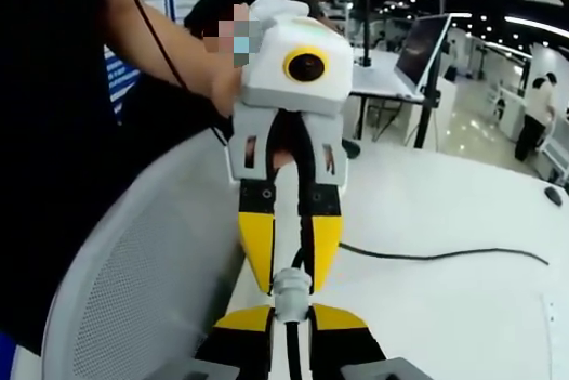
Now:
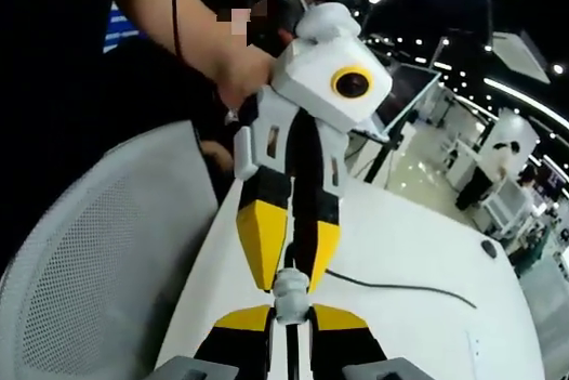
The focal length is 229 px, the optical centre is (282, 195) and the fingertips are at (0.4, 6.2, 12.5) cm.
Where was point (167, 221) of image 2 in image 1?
[213, 222]
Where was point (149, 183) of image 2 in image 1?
[185, 193]
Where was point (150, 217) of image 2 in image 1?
[194, 222]
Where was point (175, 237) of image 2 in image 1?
[225, 236]
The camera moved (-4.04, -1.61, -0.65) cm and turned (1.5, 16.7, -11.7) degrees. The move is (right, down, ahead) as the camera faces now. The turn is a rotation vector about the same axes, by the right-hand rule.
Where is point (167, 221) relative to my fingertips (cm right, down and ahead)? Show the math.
Match in image 1: (213, 222)
Lens distortion: too large to triangulate
Depth by eye ≈ 28.5 cm
Right of the camera ≈ -15.8 cm
Down from the camera ≈ 3.6 cm
From the fingertips = (right, down, depth) − fingertips = (-15.8, 3.6, 28.5) − (0.4, 6.2, 12.5) = (-16.2, -2.6, 16.0) cm
Would closing now pinch that exact spot? no
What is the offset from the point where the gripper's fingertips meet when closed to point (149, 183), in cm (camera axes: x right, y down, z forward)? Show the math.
Match in image 1: (185, 193)
Lens distortion: too large to triangulate
Depth by eye ≈ 25.7 cm
Right of the camera ≈ -16.9 cm
Down from the camera ≈ -1.5 cm
From the fingertips = (right, down, depth) − fingertips = (-16.9, -1.5, 25.7) − (0.4, 6.2, 12.5) = (-17.3, -7.7, 13.2) cm
Would closing now pinch that exact spot? no
